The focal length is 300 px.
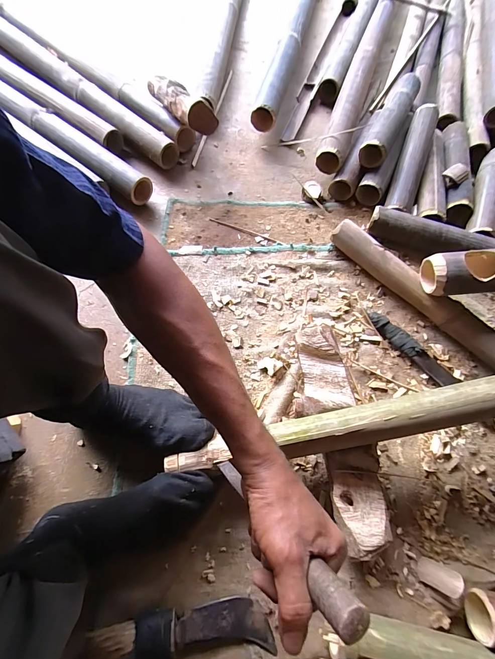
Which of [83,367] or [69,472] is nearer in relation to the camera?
[83,367]

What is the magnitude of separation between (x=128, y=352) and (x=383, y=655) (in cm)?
54.3

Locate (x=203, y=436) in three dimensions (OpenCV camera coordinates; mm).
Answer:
(-64, 154, 434)

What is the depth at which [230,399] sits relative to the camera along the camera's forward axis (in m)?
0.275

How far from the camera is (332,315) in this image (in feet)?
1.897

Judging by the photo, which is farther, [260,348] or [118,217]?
[260,348]

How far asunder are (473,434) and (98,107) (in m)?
1.021

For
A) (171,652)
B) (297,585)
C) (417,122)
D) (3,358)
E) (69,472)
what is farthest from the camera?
(417,122)

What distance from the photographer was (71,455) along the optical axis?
484 millimetres

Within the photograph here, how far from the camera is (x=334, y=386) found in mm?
489

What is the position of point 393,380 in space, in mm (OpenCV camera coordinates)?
(258, 91, 533)

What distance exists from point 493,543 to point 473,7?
4.452ft

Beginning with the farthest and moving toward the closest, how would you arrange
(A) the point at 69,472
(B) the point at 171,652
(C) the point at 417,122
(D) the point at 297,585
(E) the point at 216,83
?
1. (E) the point at 216,83
2. (C) the point at 417,122
3. (A) the point at 69,472
4. (B) the point at 171,652
5. (D) the point at 297,585

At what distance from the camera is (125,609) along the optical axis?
1.314 feet

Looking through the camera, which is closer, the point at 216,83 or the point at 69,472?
the point at 69,472

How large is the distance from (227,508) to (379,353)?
0.367 m

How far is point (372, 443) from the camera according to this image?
43.0 cm

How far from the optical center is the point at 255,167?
2.361ft

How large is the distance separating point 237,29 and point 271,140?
0.463 meters

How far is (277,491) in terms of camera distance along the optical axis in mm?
259

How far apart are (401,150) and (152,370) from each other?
0.690 metres

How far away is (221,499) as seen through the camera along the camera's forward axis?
1.514 ft

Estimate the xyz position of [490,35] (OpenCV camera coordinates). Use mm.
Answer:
(621, -754, 773)
